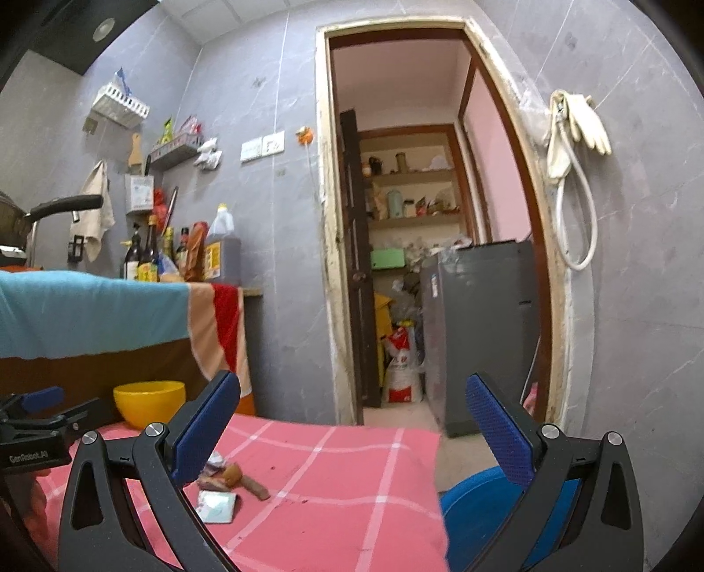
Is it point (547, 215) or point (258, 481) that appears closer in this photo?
point (258, 481)

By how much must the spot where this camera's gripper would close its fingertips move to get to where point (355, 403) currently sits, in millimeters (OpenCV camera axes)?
(20, 318, 692)

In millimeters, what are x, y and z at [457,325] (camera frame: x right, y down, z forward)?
(451, 135, 1061)

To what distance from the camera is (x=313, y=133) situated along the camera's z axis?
2.612ft

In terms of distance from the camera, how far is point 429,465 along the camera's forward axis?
274 mm

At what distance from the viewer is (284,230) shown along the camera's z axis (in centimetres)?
80.6

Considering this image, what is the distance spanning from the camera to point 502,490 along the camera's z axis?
0.935 feet

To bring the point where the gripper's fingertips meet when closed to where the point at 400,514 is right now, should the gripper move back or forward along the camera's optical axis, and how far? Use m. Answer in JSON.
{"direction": "forward", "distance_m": 0.041}

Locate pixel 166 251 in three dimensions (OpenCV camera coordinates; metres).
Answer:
(-0.621, -0.141, 0.758)

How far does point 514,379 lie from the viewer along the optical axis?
1.012 meters

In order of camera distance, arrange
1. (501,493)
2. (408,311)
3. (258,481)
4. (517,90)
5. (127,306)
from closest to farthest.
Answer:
(258,481) → (501,493) → (127,306) → (517,90) → (408,311)

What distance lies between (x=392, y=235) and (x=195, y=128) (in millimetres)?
1586

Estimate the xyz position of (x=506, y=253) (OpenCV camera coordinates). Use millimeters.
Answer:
(689, -177, 1036)

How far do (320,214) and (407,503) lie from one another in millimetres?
753

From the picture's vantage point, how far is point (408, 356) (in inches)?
63.49

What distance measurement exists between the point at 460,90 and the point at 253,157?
5.616ft

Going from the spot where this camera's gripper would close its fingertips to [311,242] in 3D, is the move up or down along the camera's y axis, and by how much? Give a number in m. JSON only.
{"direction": "up", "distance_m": 0.188}

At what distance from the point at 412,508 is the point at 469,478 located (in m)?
0.192

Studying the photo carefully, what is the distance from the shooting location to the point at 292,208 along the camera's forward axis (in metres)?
0.803

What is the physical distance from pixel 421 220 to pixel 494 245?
3.382 feet

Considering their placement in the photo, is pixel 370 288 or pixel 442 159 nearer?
pixel 370 288

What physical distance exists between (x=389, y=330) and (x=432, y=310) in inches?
18.26

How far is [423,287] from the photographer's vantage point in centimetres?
147.9

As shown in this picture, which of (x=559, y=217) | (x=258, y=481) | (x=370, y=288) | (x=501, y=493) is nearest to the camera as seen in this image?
(x=258, y=481)

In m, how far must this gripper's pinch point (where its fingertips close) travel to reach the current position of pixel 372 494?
0.170

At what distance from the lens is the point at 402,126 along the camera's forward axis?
1.939m

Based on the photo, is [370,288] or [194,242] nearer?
[194,242]
